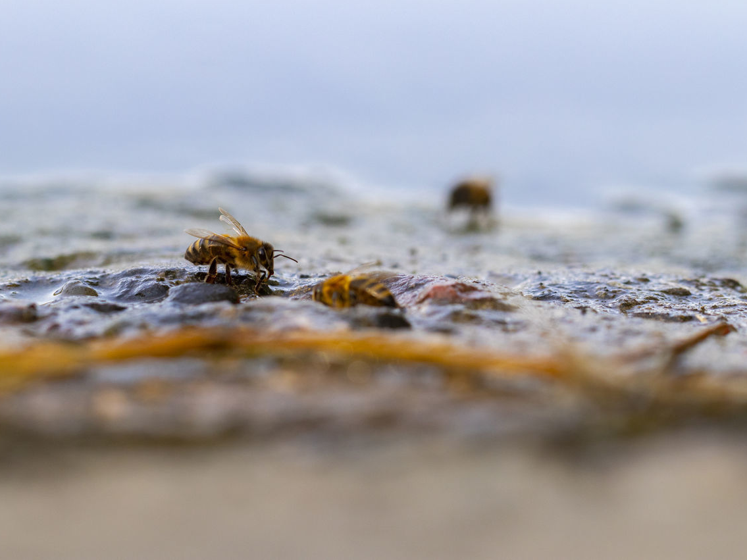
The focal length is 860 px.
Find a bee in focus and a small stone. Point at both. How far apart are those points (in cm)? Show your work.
Bee in focus: pixel (233, 251), depth ≈ 11.6 cm
Small stone: pixel (201, 293), depth ≈ 10.5 cm
Difference across the image ≈ 0.6 cm
Depth difference = 11.6 - 10.5 = 1.1 cm
Straight-line distance = √(difference across the image² + depth difference²) = √(0.6² + 1.1²) = 1.3 cm
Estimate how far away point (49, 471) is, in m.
0.066
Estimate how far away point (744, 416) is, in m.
0.071
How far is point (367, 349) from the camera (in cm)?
8.3
